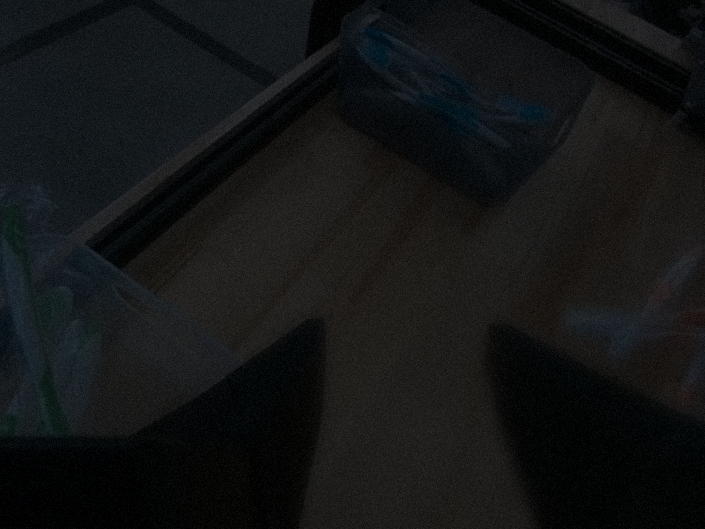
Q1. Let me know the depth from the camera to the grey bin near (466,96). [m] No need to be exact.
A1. It's 0.42 metres away.

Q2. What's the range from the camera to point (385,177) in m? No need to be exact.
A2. Looks like 0.40 metres.

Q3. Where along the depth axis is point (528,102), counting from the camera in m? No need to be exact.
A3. 0.46 metres, roughly.

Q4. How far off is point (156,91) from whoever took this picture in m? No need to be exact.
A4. Maybe 1.60 metres.

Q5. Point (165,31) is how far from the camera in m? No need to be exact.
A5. Around 1.76 metres.

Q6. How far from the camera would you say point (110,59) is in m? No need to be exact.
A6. Point (110,59) sits about 1.63 metres away.

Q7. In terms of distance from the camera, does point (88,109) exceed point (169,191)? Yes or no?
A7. yes

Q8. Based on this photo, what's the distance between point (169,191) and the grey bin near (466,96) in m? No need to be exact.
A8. Approximately 0.26 metres.

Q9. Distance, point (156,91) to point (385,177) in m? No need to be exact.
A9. Roughly 1.46 metres.

